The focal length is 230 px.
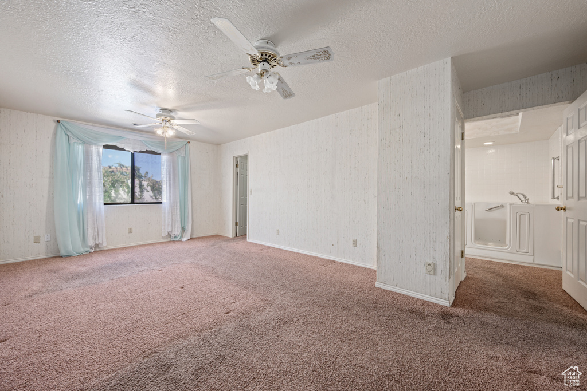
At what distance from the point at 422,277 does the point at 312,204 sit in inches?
83.9

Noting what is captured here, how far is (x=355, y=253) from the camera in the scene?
357 cm

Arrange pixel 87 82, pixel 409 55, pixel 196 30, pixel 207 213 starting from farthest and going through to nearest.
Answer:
pixel 207 213, pixel 87 82, pixel 409 55, pixel 196 30

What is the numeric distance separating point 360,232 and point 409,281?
3.74 feet

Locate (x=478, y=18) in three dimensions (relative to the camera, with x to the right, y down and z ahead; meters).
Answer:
(1.36, -1.30, 1.72)

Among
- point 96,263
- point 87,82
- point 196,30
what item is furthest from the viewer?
point 96,263

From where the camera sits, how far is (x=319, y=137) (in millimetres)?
4055

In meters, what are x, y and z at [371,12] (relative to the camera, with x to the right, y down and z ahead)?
(0.56, -1.32, 1.68)

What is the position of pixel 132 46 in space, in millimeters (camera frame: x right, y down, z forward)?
(-1413, -1309, 2057)

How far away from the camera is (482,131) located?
3838mm

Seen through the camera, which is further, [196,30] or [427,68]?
[427,68]

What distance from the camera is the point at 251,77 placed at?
6.28 feet

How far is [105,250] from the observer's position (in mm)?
4449

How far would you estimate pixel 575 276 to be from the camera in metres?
2.29

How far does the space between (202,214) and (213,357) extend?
4.83m

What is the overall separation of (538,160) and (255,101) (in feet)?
17.1

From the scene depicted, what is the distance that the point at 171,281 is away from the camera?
2.86 meters

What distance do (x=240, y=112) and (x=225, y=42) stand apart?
1.77 meters

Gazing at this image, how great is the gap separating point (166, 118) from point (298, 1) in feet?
9.46

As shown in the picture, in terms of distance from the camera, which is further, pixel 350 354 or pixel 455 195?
pixel 455 195

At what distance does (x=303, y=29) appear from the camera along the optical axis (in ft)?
6.10

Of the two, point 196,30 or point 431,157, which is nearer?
point 196,30

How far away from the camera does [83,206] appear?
419cm
